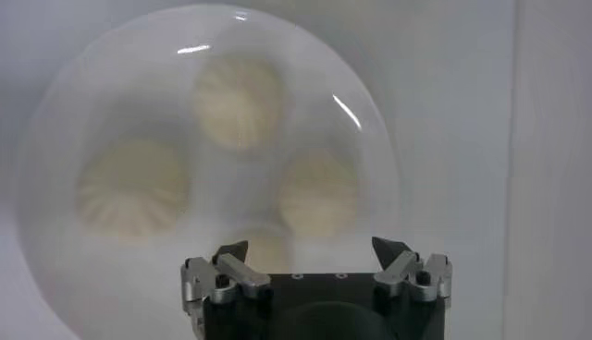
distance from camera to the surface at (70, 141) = 229 millimetres
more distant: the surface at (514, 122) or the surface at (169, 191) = the surface at (514, 122)
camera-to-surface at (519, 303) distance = 390 millimetres
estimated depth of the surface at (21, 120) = 233 millimetres
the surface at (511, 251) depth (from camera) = 388 millimetres
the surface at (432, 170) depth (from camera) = 354 millimetres
